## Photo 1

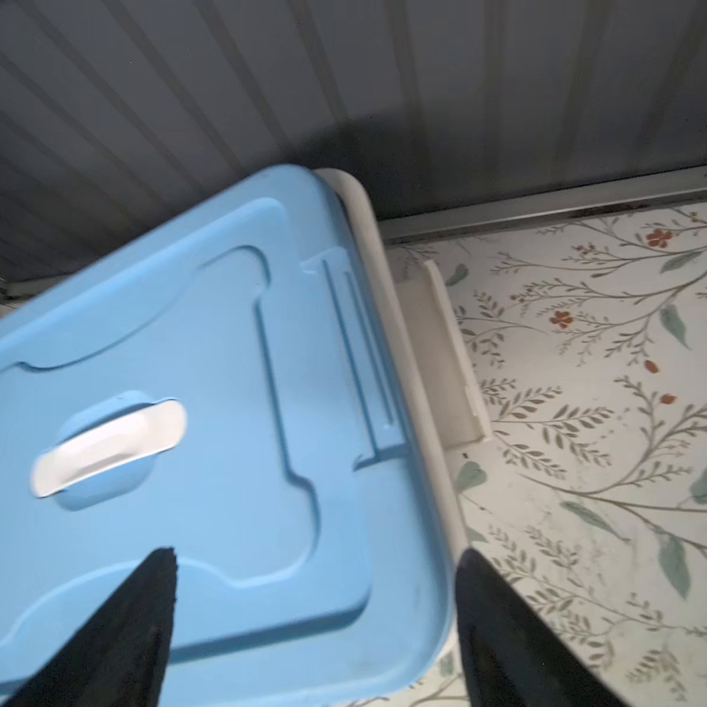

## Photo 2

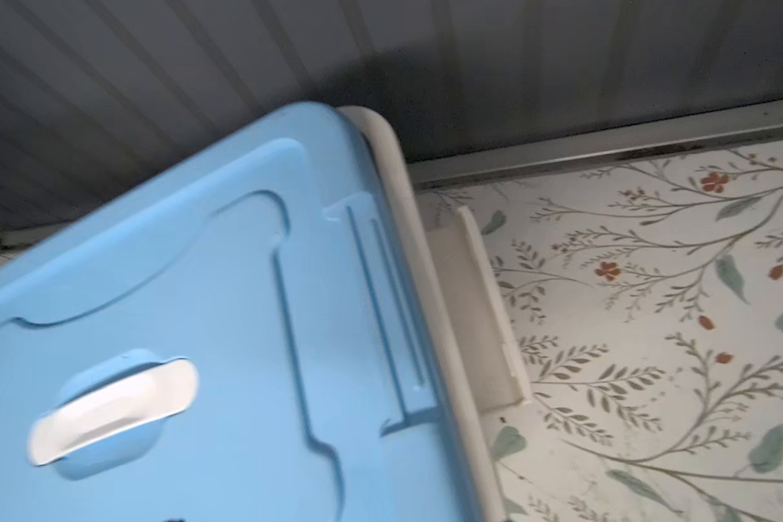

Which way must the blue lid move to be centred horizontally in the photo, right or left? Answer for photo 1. Right.
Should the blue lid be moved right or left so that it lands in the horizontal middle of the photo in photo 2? Right.
